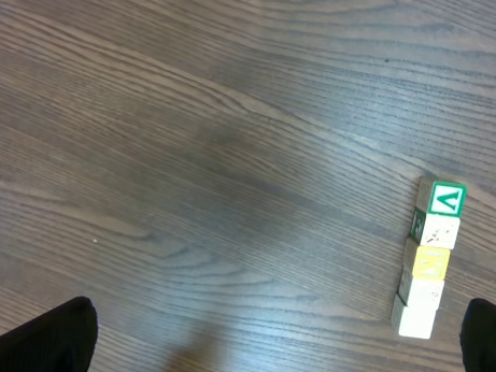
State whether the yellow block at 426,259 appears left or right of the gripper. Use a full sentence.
To grasp the yellow block at 426,259, the jaws have to slide right.

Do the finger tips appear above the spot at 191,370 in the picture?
Yes.

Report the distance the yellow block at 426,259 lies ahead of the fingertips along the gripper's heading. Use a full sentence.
The approach-axis offset between the TCP and the yellow block at 426,259 is 18.7 centimeters.

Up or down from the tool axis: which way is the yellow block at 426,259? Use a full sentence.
For pointing at the yellow block at 426,259, the required vertical shift in the gripper's frame is down.

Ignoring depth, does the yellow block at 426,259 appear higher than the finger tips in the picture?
Yes.

